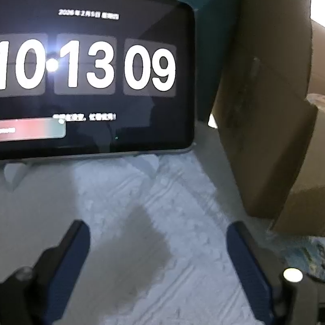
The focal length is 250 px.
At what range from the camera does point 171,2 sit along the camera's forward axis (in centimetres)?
24.0

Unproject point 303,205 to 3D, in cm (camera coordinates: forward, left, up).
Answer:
(18.7, -12.1, -3.6)

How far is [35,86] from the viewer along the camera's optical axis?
7.71 inches

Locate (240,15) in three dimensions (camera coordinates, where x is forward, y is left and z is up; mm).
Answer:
(264, -100, 185)

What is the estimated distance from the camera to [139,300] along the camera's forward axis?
0.15 m

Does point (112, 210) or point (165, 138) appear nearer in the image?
point (112, 210)

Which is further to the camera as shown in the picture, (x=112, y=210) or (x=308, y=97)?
(x=112, y=210)

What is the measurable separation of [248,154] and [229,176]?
0.04 meters

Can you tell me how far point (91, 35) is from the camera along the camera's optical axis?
0.21 metres

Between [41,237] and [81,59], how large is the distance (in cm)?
16.1

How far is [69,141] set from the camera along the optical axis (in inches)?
8.69

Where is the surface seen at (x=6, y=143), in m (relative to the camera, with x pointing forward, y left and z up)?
(0.191, 0.140, 0.018)

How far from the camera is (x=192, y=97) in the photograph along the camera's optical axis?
0.905 ft

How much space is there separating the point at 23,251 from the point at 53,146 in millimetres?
101

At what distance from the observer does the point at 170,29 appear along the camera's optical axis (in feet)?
0.81

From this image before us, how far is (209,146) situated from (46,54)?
227 millimetres

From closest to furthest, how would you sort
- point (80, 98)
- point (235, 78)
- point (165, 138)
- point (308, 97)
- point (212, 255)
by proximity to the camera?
point (308, 97), point (212, 255), point (80, 98), point (165, 138), point (235, 78)

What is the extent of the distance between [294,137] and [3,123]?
0.817 feet

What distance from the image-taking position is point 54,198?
0.20m

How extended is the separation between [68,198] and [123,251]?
0.07 metres

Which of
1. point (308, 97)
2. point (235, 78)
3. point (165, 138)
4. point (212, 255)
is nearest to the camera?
point (308, 97)

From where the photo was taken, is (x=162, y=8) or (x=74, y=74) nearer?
(x=74, y=74)

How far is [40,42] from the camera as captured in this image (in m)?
0.19
